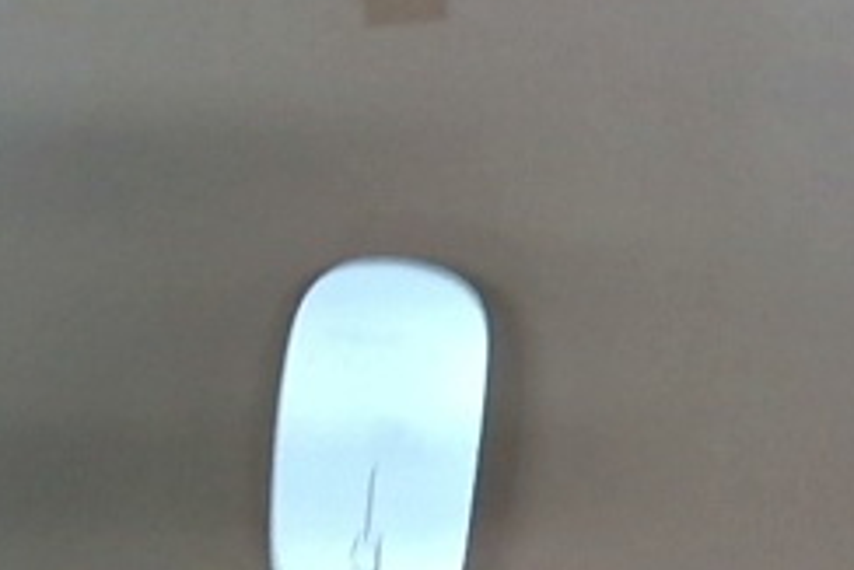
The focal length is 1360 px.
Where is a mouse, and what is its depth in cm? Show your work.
Location: (379, 396)
Opposite edges: (274, 437), (476, 454)
Apparent size = √((476 − 274)² + (454 − 437)²) = 203 px
True size ≈ 5.9 cm
Distance = focal length × true size ÷ apparent size = 1360 × 5.9 ÷ 203 = 39.5 cm
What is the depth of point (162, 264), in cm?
39.7
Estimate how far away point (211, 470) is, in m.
0.411
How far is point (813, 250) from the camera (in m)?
0.398
